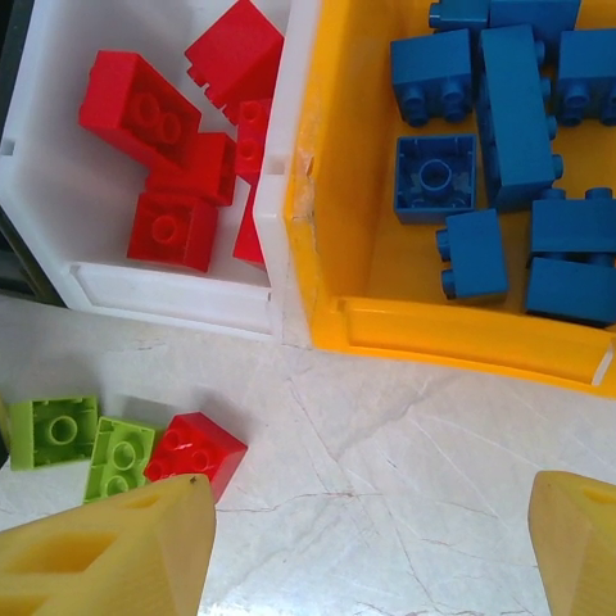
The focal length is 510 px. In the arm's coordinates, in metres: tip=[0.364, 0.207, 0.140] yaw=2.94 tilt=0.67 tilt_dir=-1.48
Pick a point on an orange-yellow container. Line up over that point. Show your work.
Orange-yellow container: at (370, 268)
Spot straight below the gripper: (436, 442)
Offset right in the picture: about -0.026 m
Offset up in the picture: about 0.075 m
Picture right, in the arm's axes = (cos(yaw), sin(yaw)) = (cos(2.94), sin(2.94)) = (-0.980, 0.200)
Picture up, in the arm's axes = (-sin(yaw), cos(yaw)) = (-0.200, -0.980)
Move = offset right * picture right + offset up * picture up = -0.026 * (-0.980, 0.200) + 0.075 * (-0.200, -0.980) = (0.010, -0.079) m
Goal = tip + move = (0.364, 0.207) + (0.010, -0.079) = (0.374, 0.128) m
Length of the move = sqrt(0.010^2 + (-0.079)^2) = 0.080 m
Lined up before the move (within 0.02 m)? 0.080 >= 0.02, so no
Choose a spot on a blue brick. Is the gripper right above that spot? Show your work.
Blue brick: at (469, 243)
Spot straight below the gripper: (436, 442)
Offset right in the picture: about 0.019 m
Offset up in the picture: about 0.074 m
Picture right, in the arm's axes = (cos(yaw), sin(yaw)) = (cos(2.94), sin(2.94)) = (-0.980, 0.200)
Picture up, in the arm's axes = (-sin(yaw), cos(yaw)) = (-0.200, -0.980)
Move = offset right * picture right + offset up * picture up = 0.019 * (-0.980, 0.200) + 0.074 * (-0.200, -0.980) = (-0.033, -0.069) m
Goal = tip + move = (0.364, 0.207) + (-0.033, -0.069) = (0.331, 0.138) m
Length of the move = sqrt((-0.033)^2 + (-0.069)^2) = 0.076 m
Lined up (within 0.02 m)? 0.076 >= 0.02, so no
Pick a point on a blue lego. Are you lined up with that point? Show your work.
Blue lego: at (606, 64)
Spot straight below the gripper: (436, 442)
Offset right in the picture: about 0.071 m
Offset up in the picture: about 0.136 m
Picture right, in the arm's axes = (cos(yaw), sin(yaw)) = (cos(2.94), sin(2.94)) = (-0.980, 0.200)
Picture up, in the arm's axes = (-sin(yaw), cos(yaw)) = (-0.200, -0.980)
Move = offset right * picture right + offset up * picture up = 0.071 * (-0.980, 0.200) + 0.136 * (-0.200, -0.980) = (-0.097, -0.119) m
Goal = tip + move = (0.364, 0.207) + (-0.097, -0.119) = (0.267, 0.088) m
Length of the move = sqrt((-0.097)^2 + (-0.119)^2) = 0.154 m
Lined up (within 0.02 m)? 0.154 >= 0.02, so no
